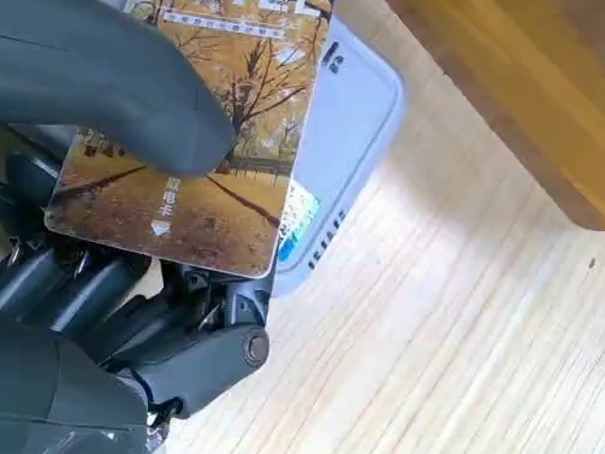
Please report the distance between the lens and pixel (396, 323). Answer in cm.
Pixel (396, 323) is at a depth of 21.3 centimetres.
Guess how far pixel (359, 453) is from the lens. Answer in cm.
The estimated depth of pixel (359, 453) from the camera is 20.6 centimetres.
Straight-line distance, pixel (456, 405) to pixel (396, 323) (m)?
As the crow flies, pixel (456, 405) to pixel (396, 323) is 0.045 metres.
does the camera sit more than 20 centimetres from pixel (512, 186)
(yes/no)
Yes
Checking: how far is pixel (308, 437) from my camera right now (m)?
From where the picture was taken, pixel (308, 437) is about 0.197 metres away.
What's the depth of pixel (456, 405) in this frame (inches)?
The range from the camera to pixel (456, 405) is 8.8 inches.
